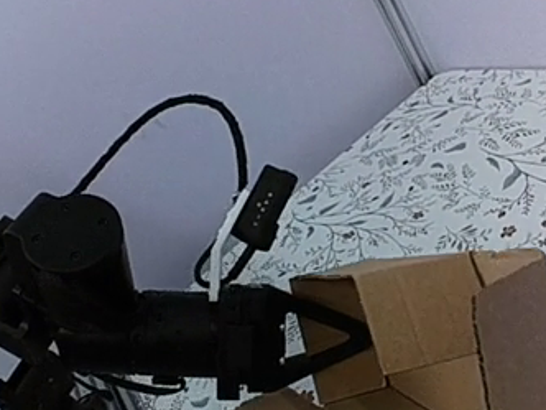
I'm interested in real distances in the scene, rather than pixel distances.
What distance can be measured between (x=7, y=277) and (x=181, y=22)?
0.55 metres

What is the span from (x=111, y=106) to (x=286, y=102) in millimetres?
278

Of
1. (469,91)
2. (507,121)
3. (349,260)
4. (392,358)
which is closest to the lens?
(392,358)

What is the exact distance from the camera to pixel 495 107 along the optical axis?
2.375 feet

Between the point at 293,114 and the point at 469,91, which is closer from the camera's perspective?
the point at 469,91

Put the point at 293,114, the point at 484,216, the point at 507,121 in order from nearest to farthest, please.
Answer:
the point at 484,216
the point at 507,121
the point at 293,114

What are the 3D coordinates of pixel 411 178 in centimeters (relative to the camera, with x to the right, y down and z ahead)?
(17.5, -3.4, 69.4)

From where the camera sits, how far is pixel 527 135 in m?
0.62

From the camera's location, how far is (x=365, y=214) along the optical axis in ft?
2.24

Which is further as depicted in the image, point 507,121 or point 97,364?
point 507,121

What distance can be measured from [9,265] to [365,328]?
0.750 ft

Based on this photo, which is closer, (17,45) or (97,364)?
(97,364)

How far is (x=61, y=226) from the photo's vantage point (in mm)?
291

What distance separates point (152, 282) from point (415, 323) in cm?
68.6

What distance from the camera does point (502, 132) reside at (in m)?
0.66

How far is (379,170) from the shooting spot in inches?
29.91

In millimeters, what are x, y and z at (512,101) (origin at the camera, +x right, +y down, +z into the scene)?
(325, -147, 714)

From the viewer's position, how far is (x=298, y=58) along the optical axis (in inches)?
34.45

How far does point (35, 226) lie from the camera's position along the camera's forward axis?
11.48 inches

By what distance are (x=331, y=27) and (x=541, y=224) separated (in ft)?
1.77

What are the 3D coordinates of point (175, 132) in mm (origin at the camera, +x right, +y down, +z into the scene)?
(-143, -105, 808)

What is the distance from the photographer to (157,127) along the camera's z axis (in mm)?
805

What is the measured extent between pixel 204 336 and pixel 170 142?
0.52 metres
